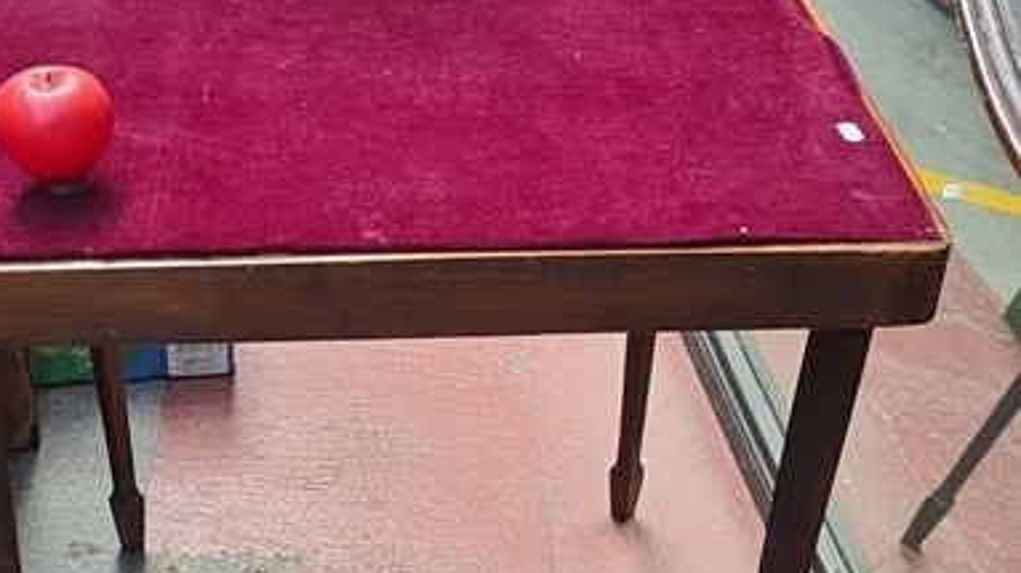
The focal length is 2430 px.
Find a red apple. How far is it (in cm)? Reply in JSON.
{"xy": [54, 123], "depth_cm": 159.0}
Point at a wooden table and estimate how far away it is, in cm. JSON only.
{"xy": [403, 190], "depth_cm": 165.1}
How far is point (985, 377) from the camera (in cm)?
253.4
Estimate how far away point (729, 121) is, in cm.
172.2
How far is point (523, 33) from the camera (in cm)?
183.0
